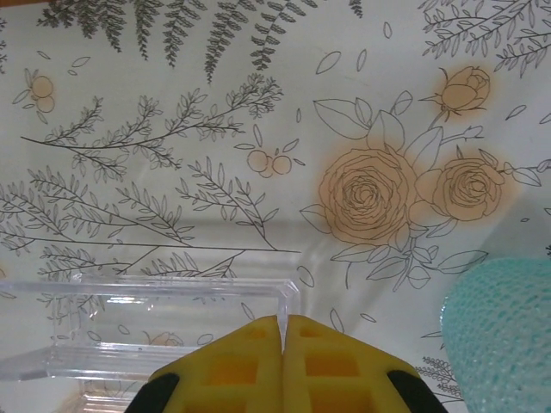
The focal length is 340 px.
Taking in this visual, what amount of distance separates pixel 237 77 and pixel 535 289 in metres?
0.128

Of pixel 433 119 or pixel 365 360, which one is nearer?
pixel 365 360

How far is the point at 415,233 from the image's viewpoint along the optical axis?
142 mm

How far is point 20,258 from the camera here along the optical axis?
16.1cm

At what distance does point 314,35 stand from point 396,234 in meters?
0.090

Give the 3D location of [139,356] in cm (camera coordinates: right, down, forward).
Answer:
(-6.6, 7.2, 15.9)

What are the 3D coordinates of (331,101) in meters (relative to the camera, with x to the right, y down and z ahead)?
(0.022, -0.043, 0.140)

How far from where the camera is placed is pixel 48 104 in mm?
152

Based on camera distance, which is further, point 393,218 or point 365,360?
point 393,218

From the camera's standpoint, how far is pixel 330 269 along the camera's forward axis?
0.481 ft

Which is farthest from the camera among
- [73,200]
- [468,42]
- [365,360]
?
[73,200]

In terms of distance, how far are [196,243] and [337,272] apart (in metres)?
0.064

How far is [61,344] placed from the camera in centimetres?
16.3

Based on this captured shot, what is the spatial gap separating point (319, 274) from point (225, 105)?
0.276 feet

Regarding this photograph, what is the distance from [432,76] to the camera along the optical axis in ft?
0.443

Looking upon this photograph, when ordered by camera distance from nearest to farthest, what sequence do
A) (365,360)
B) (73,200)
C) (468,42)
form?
1. (365,360)
2. (468,42)
3. (73,200)

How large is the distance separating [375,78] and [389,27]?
0.021 meters

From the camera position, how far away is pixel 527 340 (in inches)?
3.12

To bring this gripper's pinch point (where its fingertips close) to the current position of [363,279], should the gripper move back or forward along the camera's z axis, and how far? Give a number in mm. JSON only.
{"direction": "forward", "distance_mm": 52}

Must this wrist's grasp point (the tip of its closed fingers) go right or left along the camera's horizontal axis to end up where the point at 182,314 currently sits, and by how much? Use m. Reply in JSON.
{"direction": "left", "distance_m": 0.046}

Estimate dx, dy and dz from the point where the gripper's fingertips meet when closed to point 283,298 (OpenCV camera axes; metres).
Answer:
(0.001, 0.006, 0.056)

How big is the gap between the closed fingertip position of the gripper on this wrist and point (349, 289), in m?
0.061

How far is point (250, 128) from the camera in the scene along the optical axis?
0.144m

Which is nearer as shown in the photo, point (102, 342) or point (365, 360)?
point (365, 360)

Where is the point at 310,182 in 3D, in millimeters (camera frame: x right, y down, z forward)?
(14, -10, 144)

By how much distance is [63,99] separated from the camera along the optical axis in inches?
5.96

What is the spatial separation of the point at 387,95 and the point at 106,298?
0.156m
